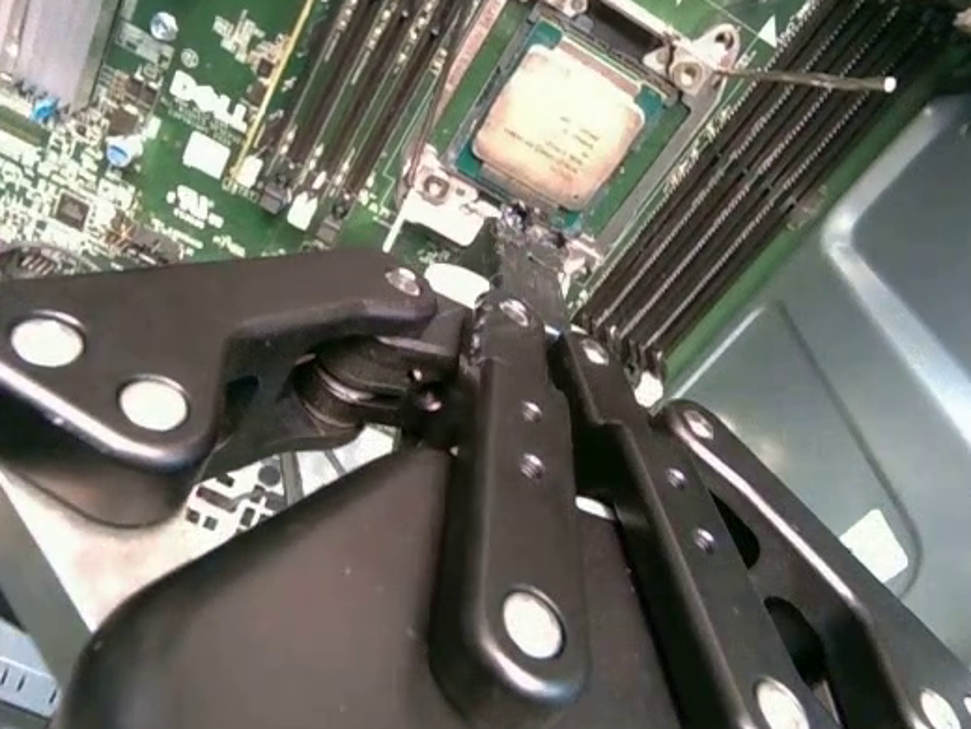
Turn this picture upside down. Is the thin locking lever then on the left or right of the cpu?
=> left
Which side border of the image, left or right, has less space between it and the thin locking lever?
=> right
